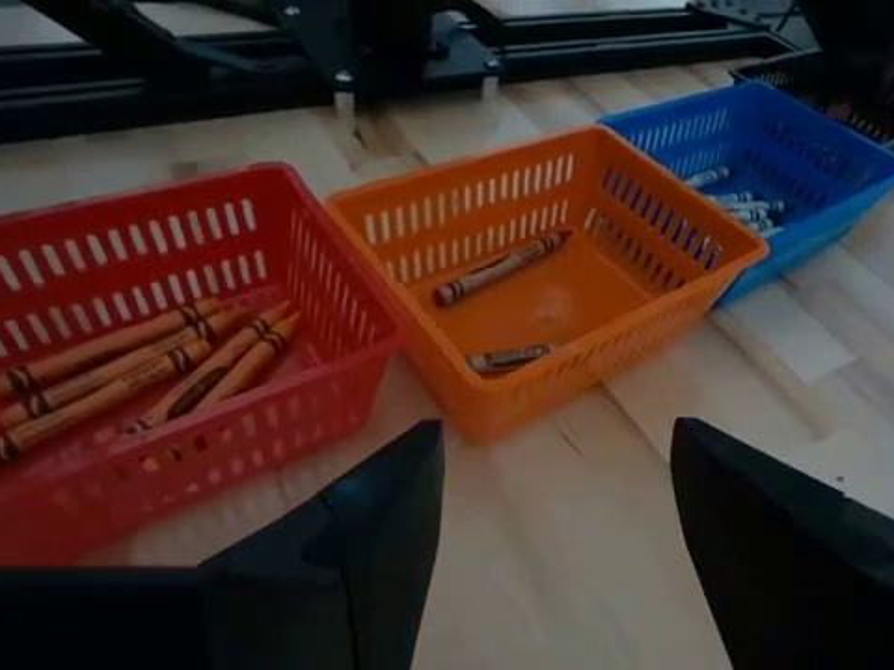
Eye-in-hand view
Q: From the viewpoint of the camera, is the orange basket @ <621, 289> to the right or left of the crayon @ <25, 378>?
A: Right.
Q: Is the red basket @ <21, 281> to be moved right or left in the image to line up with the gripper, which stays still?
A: Right.
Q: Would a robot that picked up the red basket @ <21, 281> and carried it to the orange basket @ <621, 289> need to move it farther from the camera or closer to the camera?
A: Farther.
